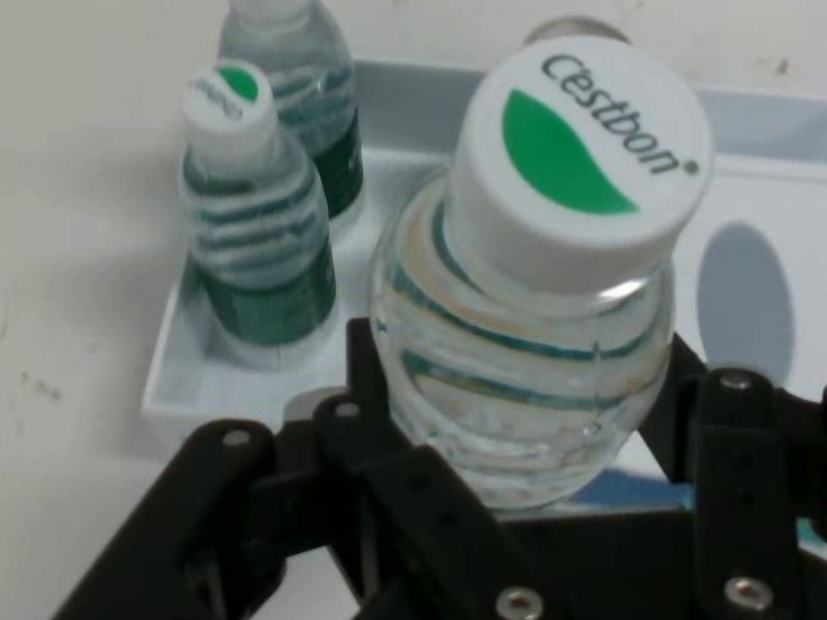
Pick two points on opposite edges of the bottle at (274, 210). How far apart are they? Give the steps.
Actual size ≈ 5.5 cm
Endpoints: (184, 223), (324, 204)
Apparent size = sqrt((324 - 184)^2 + (223 - 204)^2) = 141 px
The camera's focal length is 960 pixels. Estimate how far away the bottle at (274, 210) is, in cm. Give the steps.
Depth = focal length * actual size / apparent size = 960 * 5.5 / 141 = 37.4 cm
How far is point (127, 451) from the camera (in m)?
0.46
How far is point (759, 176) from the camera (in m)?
0.44
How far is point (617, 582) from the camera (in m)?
0.10
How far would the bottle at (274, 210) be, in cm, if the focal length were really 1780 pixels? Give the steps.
Depth = focal length * actual size / apparent size = 1780 * 5.5 / 141 = 69.4 cm
